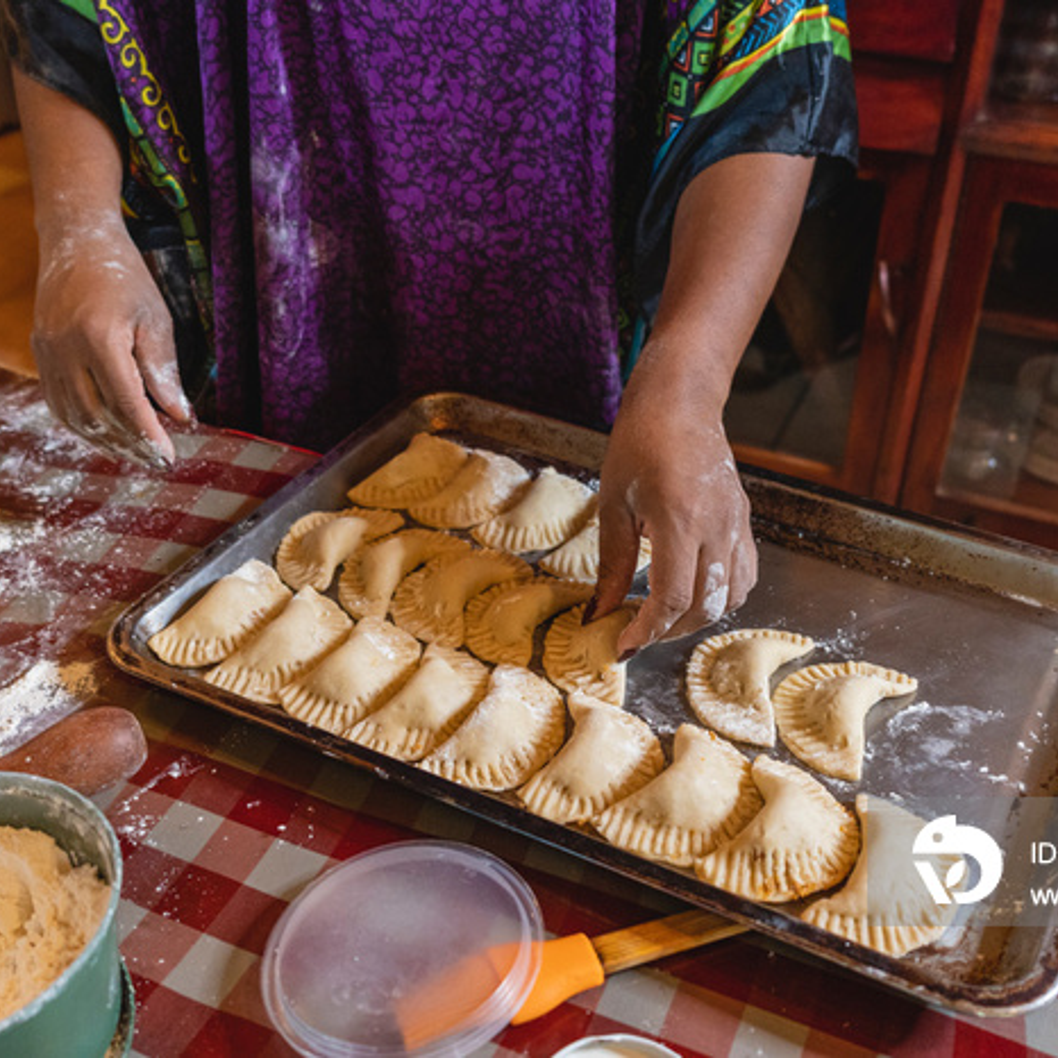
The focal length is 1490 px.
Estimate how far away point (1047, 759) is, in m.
0.93
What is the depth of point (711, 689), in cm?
98.8
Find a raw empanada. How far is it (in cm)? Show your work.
Pixel: (686, 802)
Endpoints: (620, 847), (745, 761)
Apparent span = √((745 - 620)² + (847 - 761)²) = 152 px
Actual span ≈ 9.1 cm
Depth = focal length · actual span / apparent span = 1490 · 9.1 / 152 = 89.2 cm
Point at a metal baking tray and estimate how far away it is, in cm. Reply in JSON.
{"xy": [872, 602], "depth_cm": 105.5}
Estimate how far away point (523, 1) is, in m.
1.05
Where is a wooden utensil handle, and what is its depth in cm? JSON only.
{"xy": [80, 750], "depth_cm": 84.9}
